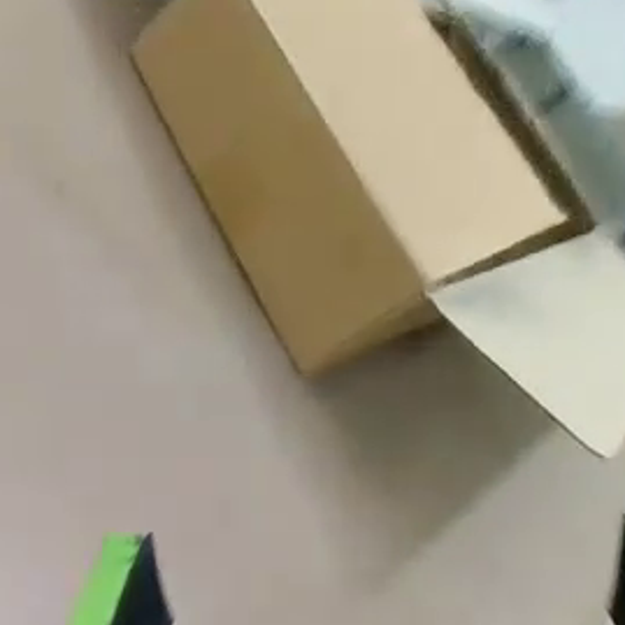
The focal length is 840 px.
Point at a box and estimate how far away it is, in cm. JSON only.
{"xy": [379, 207], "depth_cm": 45.0}
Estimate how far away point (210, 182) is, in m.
0.514
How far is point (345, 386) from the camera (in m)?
0.527
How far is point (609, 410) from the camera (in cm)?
46.4
